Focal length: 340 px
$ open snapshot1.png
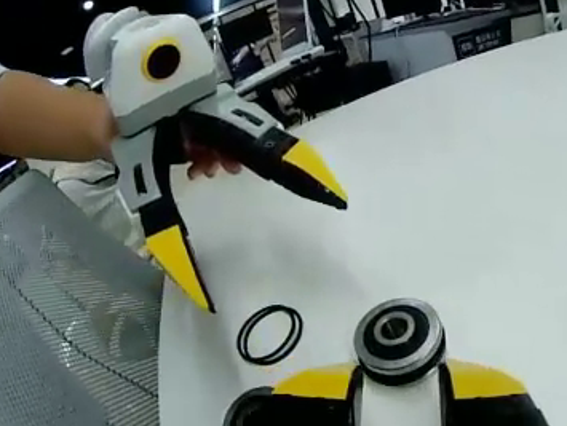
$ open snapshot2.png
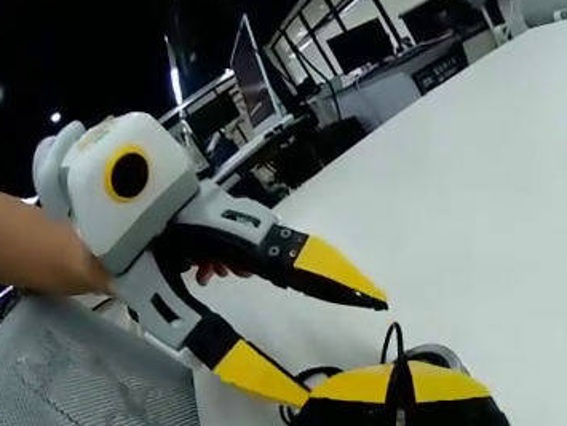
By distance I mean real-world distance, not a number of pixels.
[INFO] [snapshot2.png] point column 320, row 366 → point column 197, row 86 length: 196.5 inches
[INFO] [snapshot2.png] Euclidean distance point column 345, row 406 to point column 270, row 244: 4.2 inches
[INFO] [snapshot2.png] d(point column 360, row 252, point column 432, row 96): 19.7 inches
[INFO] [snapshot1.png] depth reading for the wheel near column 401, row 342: 5.3 inches
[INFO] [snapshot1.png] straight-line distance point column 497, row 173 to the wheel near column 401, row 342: 7.2 inches
